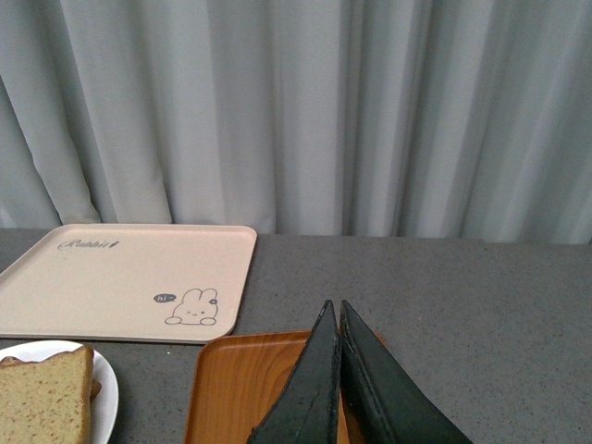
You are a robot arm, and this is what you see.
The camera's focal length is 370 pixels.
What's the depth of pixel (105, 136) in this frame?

Depth: 576 mm.

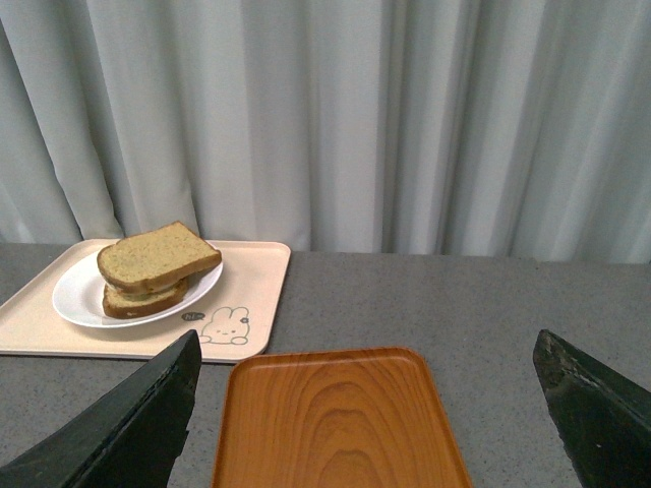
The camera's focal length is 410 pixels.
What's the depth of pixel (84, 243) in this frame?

Depth: 694 mm.

